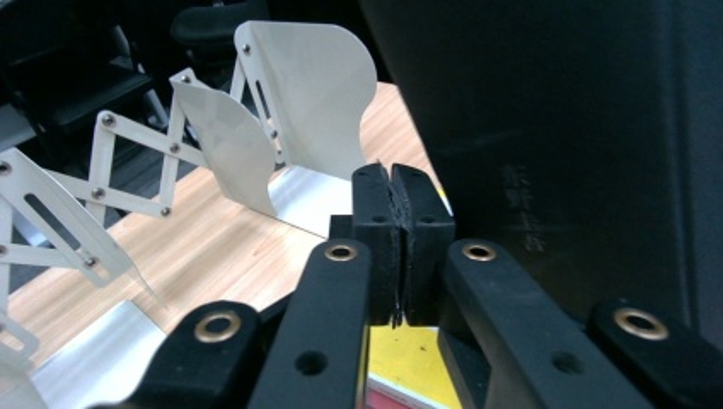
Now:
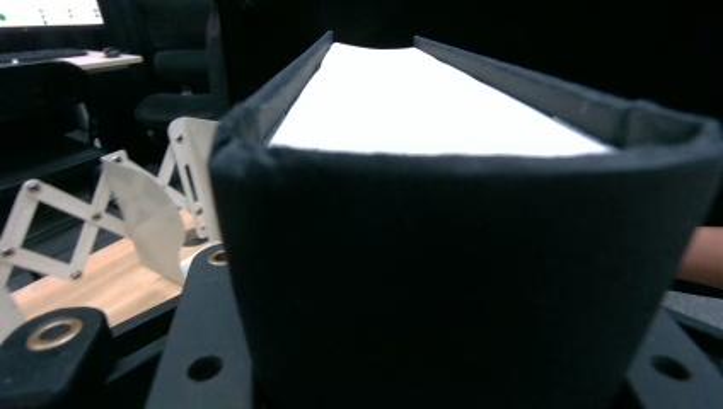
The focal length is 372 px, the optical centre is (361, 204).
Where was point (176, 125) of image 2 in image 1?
[241, 32]
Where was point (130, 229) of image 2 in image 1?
[209, 158]
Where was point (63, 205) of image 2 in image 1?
[140, 138]
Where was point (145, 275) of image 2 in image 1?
[229, 206]
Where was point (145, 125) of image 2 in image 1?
[183, 44]
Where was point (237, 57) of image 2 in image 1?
out of view
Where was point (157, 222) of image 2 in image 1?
[241, 150]
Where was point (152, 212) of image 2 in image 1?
[234, 139]
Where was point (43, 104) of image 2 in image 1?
[82, 30]
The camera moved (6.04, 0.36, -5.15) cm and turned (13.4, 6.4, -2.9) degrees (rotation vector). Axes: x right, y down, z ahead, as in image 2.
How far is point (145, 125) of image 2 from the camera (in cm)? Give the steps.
Match in image 1: (183, 44)
Lens distortion: small
Corrected for the turn = (183, 44) rotated by (-13.4, -6.4, 2.9) degrees = (151, 124)
Parallax in x = 151 - 145 = 6 px, too small to triangulate
Depth: about 181.1 cm
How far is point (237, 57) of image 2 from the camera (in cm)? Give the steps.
Match in image 1: out of view, so can't triangulate
Depth: about 137.5 cm
